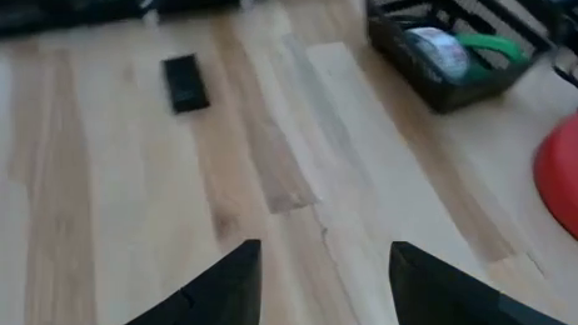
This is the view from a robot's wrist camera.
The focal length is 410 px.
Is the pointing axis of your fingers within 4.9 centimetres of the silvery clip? nope
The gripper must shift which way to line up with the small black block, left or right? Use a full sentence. Compared with the jaws, the small black block is off to the left.
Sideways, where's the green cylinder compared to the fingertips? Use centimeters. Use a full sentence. Lining my fingers up with the green cylinder takes a sideways move of 17.4 centimetres to the right.
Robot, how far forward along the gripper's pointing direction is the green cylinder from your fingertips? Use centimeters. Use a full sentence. In the pointing direction, the distance still to close between the jaws and the green cylinder is 28.6 centimetres.
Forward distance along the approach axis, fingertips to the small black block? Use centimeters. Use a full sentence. Along where the gripper points, the separation between its tips and the small black block is 28.4 centimetres.
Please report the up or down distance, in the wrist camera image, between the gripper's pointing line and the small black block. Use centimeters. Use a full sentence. The TCP, moving up or down in the tool frame to center on the small black block, needs to go 1.5 centimetres up.
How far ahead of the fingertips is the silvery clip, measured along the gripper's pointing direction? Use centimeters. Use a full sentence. Along where the gripper points, the separation between its tips and the silvery clip is 26.7 centimetres.
